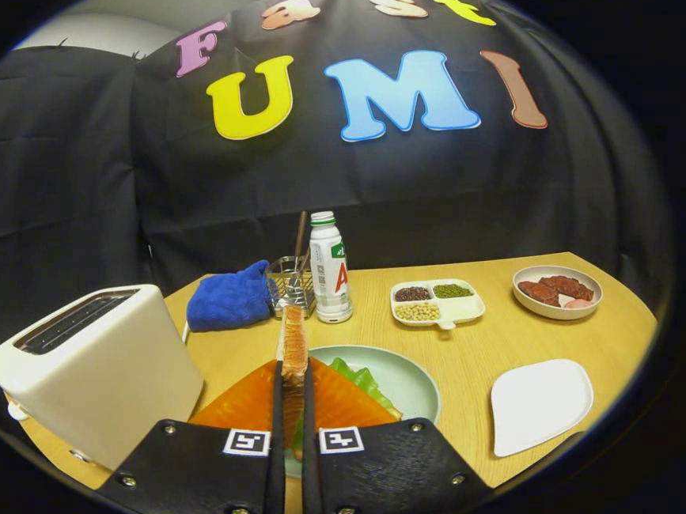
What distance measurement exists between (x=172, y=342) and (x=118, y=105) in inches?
47.11

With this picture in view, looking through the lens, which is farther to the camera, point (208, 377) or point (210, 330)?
point (210, 330)

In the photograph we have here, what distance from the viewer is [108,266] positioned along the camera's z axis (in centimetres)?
66.5

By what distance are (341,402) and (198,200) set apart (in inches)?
32.91

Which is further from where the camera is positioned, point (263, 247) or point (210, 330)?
point (263, 247)

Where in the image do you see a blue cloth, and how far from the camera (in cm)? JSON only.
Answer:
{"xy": [229, 296], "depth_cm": 42.7}

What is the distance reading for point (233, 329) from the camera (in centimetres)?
41.0

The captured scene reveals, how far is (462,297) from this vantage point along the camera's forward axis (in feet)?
1.392

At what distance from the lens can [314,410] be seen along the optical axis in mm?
84

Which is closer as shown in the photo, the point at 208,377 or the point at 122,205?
the point at 208,377

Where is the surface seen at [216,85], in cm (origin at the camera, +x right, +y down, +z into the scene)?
(-38.4, -67.3, 60.3)

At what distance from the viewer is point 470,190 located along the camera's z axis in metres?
0.562

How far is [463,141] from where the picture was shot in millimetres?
523

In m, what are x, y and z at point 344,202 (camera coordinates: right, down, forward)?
(0.007, -0.155, 0.637)

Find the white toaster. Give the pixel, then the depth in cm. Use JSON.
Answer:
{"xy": [98, 368], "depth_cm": 9.9}

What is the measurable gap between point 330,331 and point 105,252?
890 millimetres

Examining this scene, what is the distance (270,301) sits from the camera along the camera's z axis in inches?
17.89

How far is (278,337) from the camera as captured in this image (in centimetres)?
38.8

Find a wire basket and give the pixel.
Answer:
[292, 285]

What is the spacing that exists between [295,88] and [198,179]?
1.476ft

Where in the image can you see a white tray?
(540, 403)

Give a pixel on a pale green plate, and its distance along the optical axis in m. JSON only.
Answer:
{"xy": [407, 372], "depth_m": 0.253}

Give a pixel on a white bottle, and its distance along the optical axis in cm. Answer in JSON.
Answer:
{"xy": [330, 269], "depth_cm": 40.6}
